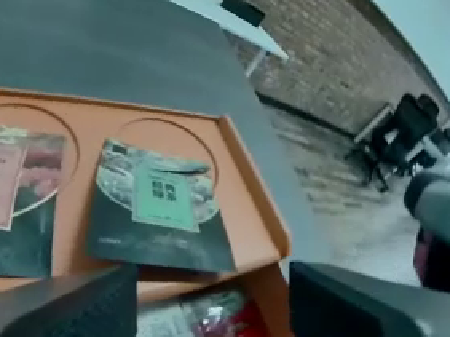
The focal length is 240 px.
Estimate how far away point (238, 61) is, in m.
0.604
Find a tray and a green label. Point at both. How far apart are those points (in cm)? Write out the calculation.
Tray: at (75, 120), depth: about 14.6 cm
Green label: at (163, 200), depth: about 13.6 cm
Difference in the image plane: about 7.9 cm
Depth difference = 14.6 - 13.6 = 1.0 cm
Straight-line distance = sqrt(difference in the image plane^2 + depth difference^2) = sqrt(7.9^2 + 1.0^2) = 8.0 cm
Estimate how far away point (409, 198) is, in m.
0.102
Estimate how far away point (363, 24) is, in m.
1.747
